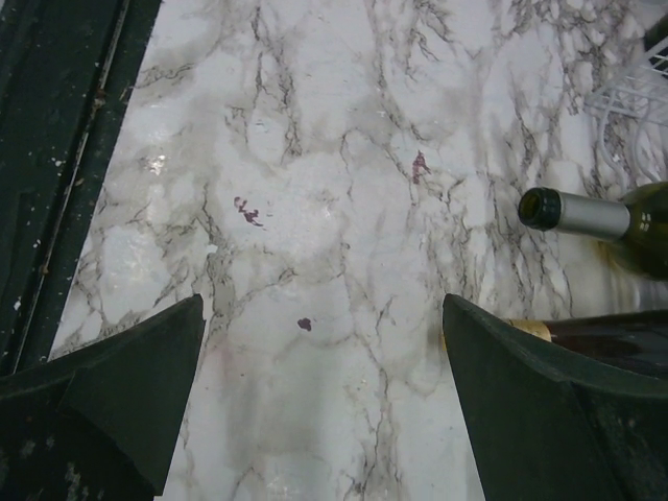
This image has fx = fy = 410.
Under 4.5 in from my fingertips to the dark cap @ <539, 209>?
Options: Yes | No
No
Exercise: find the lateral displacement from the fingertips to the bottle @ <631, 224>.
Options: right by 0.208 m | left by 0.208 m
right by 0.208 m
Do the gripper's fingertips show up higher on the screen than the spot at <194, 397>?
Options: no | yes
yes
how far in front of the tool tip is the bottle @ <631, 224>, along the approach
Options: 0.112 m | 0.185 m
0.112 m
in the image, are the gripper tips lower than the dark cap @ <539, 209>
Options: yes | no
yes
